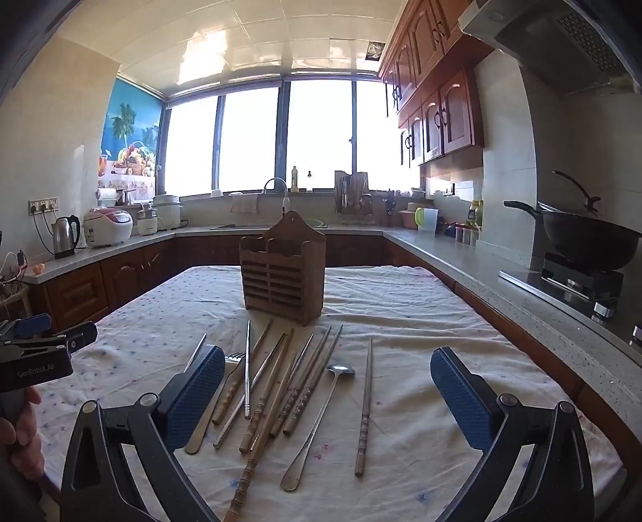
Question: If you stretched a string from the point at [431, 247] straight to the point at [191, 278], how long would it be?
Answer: 84.9 cm

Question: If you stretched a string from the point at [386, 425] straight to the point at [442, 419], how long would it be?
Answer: 5.8 cm

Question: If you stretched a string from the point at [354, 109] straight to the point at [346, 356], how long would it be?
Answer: 230.7 cm

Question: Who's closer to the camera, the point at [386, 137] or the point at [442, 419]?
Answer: The point at [442, 419]

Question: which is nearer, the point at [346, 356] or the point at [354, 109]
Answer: The point at [346, 356]

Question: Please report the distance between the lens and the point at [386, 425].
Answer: 19.9 cm

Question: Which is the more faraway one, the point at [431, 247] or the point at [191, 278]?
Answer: The point at [431, 247]

